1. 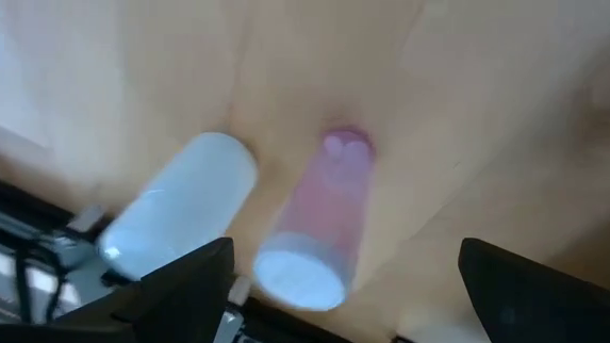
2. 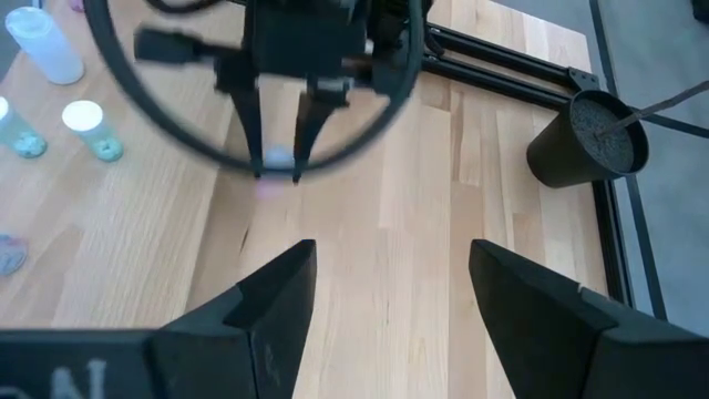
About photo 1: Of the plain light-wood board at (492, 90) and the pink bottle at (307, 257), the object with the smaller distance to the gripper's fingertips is the pink bottle.
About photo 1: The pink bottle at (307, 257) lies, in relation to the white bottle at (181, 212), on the right side of it in the image.
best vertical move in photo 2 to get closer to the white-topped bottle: up
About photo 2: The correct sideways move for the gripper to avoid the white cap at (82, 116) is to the right.
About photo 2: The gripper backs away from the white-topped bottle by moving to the right.
